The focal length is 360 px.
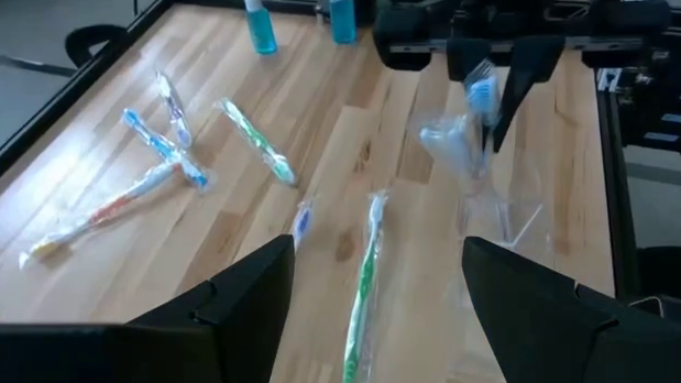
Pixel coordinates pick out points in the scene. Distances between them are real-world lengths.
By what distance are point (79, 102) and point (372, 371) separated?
1.872 feet

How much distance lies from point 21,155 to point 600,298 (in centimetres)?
65.2

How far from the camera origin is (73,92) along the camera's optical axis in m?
0.55

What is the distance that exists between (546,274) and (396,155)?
1.192 feet

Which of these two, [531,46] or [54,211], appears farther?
[54,211]

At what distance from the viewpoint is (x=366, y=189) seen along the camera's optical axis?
16.15 inches

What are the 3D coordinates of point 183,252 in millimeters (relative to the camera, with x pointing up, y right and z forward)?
(-66, -170, 386)

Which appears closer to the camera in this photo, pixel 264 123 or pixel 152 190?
pixel 152 190

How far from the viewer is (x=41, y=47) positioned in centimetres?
221.7

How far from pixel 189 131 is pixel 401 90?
297 mm

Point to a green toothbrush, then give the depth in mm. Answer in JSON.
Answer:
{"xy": [364, 290], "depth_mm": 337}

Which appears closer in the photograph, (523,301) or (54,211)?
(523,301)

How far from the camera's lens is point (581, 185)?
1.269 feet

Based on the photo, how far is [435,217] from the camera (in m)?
0.38

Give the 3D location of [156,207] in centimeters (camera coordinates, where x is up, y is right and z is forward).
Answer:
(-1.9, -21.8, 42.2)

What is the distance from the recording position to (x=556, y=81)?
481 mm

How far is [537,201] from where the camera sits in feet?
1.25

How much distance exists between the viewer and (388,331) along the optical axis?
321 millimetres
